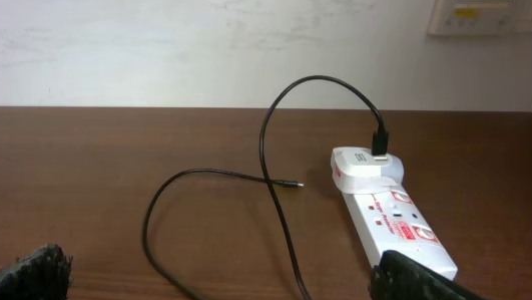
**Tell me if the white adapter @ (392, 226) is further right than the fingers.**
Yep.

**From where this photo was taken, how far away is the white adapter @ (392, 226)?**
0.312 m.

